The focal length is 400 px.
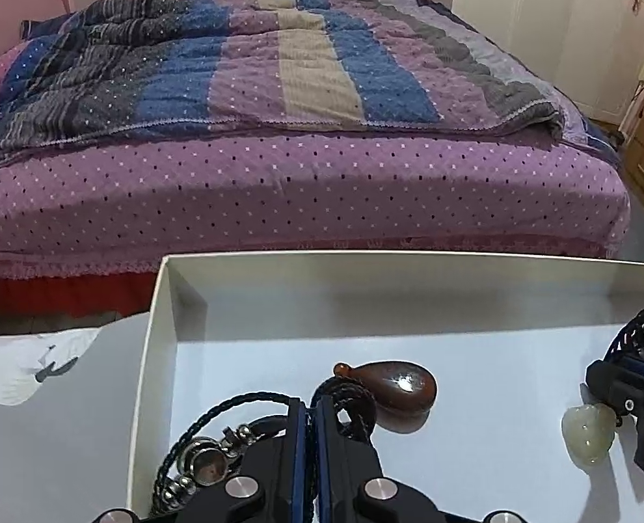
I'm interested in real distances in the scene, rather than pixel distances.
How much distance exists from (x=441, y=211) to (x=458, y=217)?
1.89 inches

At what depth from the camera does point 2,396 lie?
14.1cm

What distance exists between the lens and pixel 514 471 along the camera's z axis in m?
0.144

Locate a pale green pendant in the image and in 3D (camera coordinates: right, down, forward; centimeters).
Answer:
(587, 434), at (12.8, 7.7, 14.7)

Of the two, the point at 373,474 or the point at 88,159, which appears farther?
the point at 88,159

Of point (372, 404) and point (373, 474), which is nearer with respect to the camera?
point (373, 474)

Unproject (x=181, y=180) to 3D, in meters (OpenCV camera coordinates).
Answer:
(-0.265, -0.159, 0.725)

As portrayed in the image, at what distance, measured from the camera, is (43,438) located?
5.21 inches

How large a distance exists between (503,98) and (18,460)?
105.6 centimetres

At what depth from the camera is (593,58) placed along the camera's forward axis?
1.883 meters

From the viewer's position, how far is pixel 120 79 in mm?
883

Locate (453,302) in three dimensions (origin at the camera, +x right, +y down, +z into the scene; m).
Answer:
(0.065, 0.019, 0.190)

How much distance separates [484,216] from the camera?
86.7 centimetres

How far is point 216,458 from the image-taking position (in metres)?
0.127

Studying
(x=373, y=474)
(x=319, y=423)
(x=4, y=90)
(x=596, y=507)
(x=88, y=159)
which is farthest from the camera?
(x=4, y=90)

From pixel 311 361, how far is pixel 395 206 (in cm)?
68.4

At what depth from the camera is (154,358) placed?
0.139 metres

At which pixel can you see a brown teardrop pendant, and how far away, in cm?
[401, 391], 15.6 cm

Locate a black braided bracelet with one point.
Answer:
(212, 456)

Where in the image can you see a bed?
(244,92)

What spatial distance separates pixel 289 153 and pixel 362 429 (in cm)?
68.2

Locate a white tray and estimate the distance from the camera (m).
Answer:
[440, 268], 0.179 m
